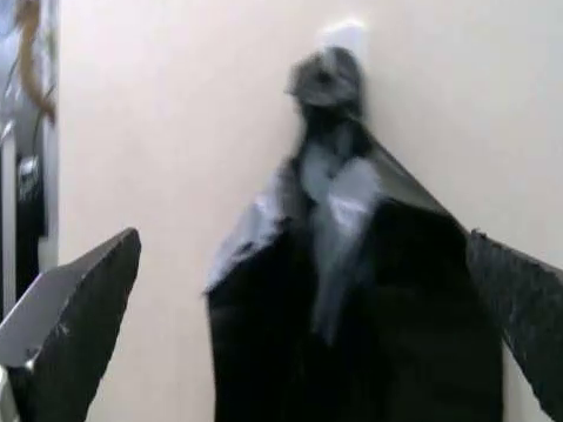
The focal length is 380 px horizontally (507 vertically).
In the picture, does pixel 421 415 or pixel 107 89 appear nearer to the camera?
pixel 421 415

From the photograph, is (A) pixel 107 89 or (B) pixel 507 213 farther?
(A) pixel 107 89

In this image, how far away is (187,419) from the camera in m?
0.518

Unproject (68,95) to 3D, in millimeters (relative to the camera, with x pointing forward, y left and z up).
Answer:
(715, 409, 165)

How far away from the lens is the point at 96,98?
0.662 m

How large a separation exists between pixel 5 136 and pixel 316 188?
3.804ft

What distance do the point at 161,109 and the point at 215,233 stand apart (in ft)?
0.584

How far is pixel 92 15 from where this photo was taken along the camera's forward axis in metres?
0.677

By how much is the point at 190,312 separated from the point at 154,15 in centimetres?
34.2

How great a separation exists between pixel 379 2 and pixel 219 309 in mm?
279

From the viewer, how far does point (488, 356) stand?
0.285 meters

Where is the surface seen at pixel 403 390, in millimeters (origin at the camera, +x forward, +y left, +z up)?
(318, -101, -112)

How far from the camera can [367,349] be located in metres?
0.336

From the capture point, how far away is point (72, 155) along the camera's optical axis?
70.5 centimetres

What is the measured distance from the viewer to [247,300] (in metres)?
0.339

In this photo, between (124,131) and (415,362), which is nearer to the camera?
(415,362)

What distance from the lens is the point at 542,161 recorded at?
1.040 feet

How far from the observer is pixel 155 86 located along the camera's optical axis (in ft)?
1.896

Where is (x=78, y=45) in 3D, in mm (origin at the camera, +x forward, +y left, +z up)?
(703, 382, 233)

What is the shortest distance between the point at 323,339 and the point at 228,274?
3.80 inches

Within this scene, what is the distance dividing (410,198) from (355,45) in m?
0.181
